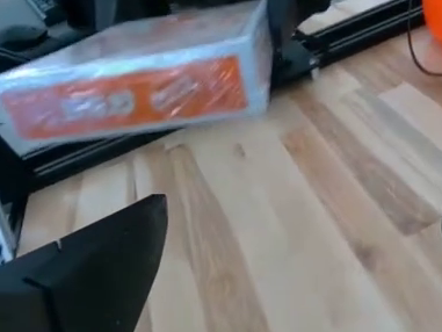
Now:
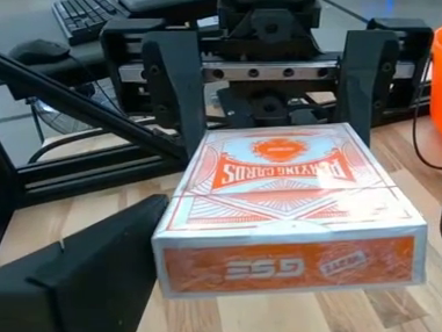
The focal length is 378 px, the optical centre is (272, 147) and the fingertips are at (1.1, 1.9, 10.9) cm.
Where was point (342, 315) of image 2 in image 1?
[361, 230]
